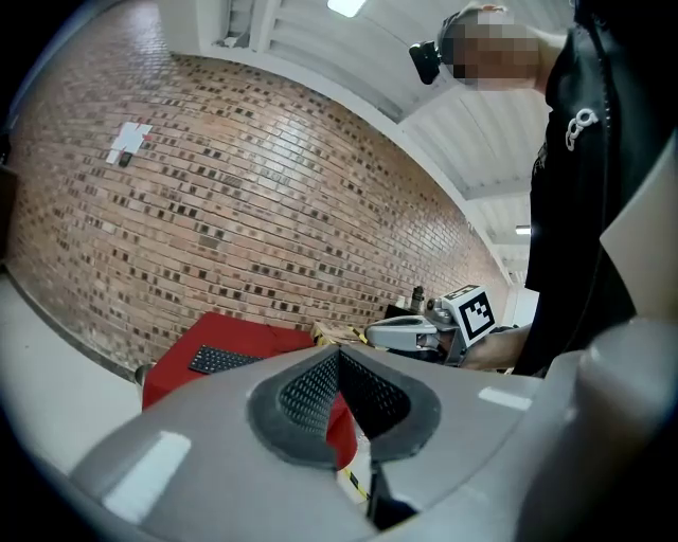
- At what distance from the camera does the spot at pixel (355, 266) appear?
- 45.1 in.
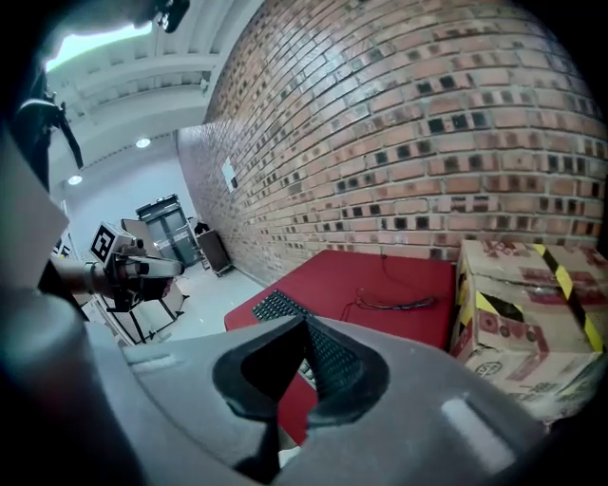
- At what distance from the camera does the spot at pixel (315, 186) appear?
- 26.6 in.
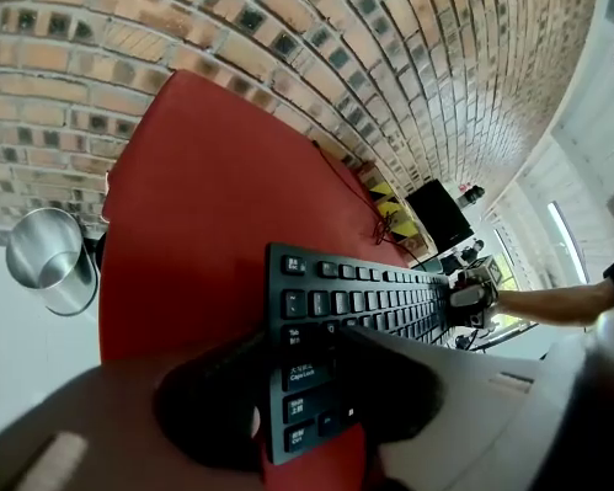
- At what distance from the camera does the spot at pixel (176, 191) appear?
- 5.0 in.
